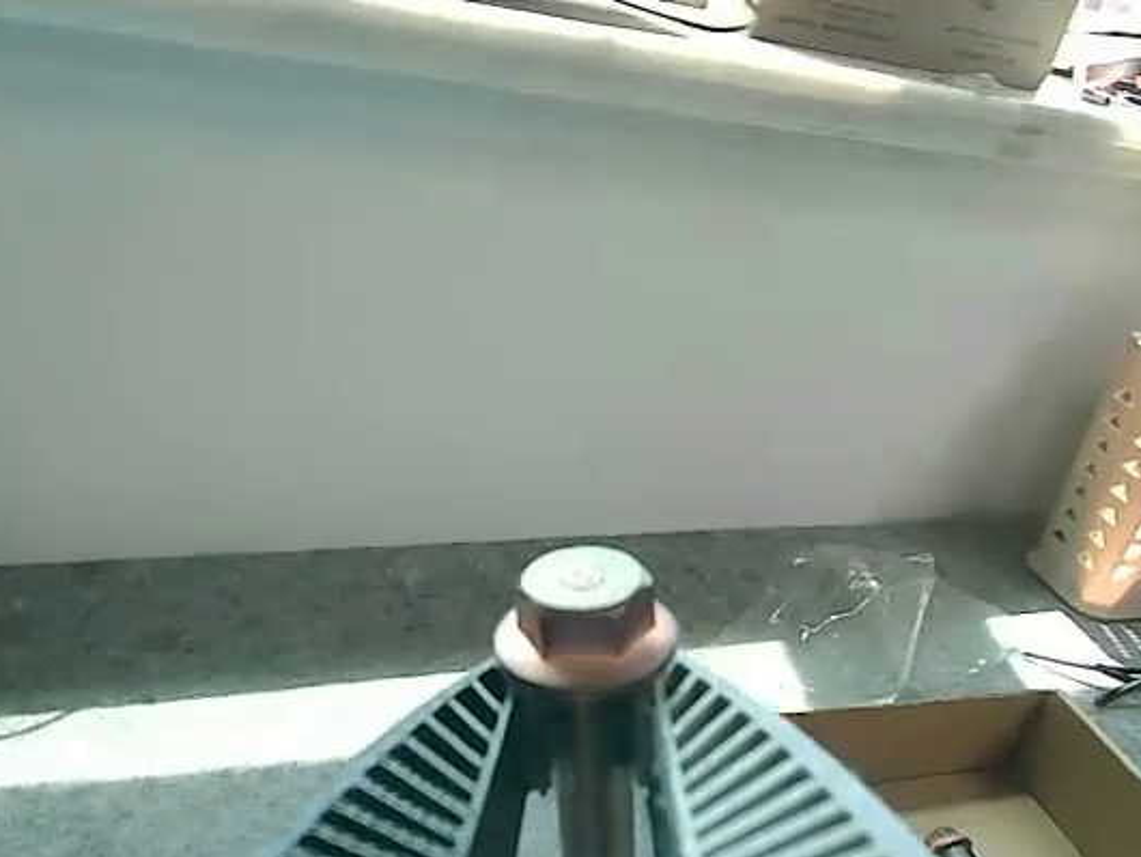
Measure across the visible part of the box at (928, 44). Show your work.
True size ≈ 13.9 cm
Opposite edges: (791, 44), (1058, 44)
Size in the image = 1058 - 791 = 267 px
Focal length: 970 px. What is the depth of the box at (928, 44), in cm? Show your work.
Distance = focal length · true size / size in the image = 970 · 13.9 / 267 = 50.5 cm
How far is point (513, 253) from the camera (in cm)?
46.4
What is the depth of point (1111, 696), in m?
0.527
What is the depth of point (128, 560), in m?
0.482
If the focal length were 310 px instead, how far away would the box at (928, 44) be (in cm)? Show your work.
Distance = focal length · true size / size in the image = 310 · 13.9 / 267 = 16.1 cm
